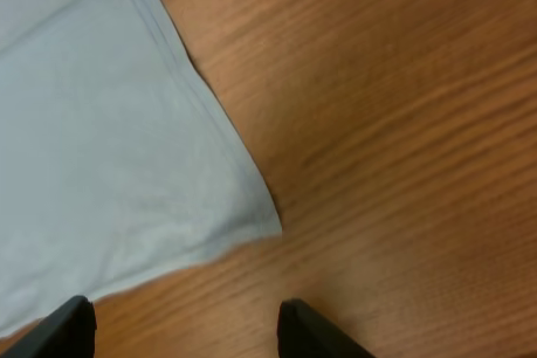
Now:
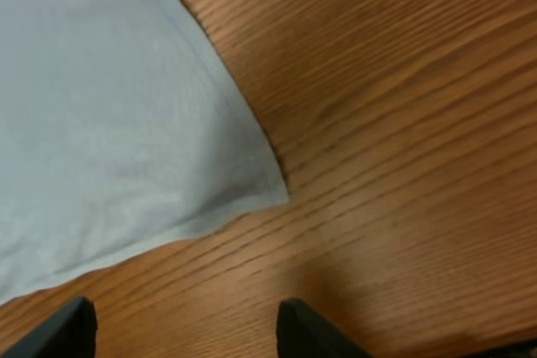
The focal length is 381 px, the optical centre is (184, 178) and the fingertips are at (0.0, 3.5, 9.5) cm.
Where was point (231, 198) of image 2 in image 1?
[233, 227]
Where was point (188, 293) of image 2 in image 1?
[194, 318]
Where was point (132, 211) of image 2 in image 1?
[149, 240]
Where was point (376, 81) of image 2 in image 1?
[350, 134]
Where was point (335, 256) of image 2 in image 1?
[324, 286]
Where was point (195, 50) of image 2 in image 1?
[206, 108]
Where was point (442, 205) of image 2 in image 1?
[413, 239]
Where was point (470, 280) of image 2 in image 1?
[447, 310]
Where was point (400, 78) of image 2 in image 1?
[369, 132]
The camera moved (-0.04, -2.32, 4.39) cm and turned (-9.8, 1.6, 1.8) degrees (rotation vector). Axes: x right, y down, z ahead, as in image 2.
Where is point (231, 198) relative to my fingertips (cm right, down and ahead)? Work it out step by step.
Same point in image 1: (233, 227)
Lens distortion: small
Without the rotation = (233, 227) rotated by (9.8, -1.6, -1.8) degrees = (222, 160)
Disparity in y = 160 - 198 = -38 px
Pixels from centre = 160 - 178 = -18 px
Depth = (focal length · move down - pixels from centre · move ahead) / disparity = (381 · (-2.32) - (-18) · 4.39) / (-38) = (-883.92 - (-79.02)) / (-38) = -804.9 / (-38) = 21.2 cm
Right of the camera = (x - centre x) · depth / focal length = (231 - 184) · 21.2 / 381 = 2.6 cm
Down from the camera = (y - centre y) · depth / focal length = (198 - 178) · 21.2 / 381 = 1.1 cm
From the fingertips = (right, down, depth) - fingertips = (2.6, 1.1, 21.2) - (0.0, 3.5, 9.5) = (2.6, -2.4, 11.7) cm
Would the fingertips close on that exact spot? no
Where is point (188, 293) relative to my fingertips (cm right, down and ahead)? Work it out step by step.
Same point in image 1: (194, 318)
Lens distortion: small
Without the rotation = (194, 318) rotated by (9.8, -1.6, -1.8) degrees = (186, 248)
Disparity in y = 248 - 293 = -45 px
Pixels from centre = 248 - 178 = 70 px
Depth = (focal length · move down - pixels from centre · move ahead) / disparity = (381 · (-2.32) - 70 · 4.39) / (-45) = (-883.92 - 307.3) / (-45) = -1191.22 / (-45) = 26.5 cm
Right of the camera = (x - centre x) · depth / focal length = (188 - 184) · 26.5 / 381 = 0.3 cm
Down from the camera = (y - centre y) · depth / focal length = (293 - 178) · 26.5 / 381 = 8.0 cm
From the fingertips = (right, down, depth) - fingertips = (0.3, 8.0, 26.5) - (0.0, 3.5, 9.5) = (0.3, 4.5, 17.0) cm
Would the fingertips close on that exact spot? no
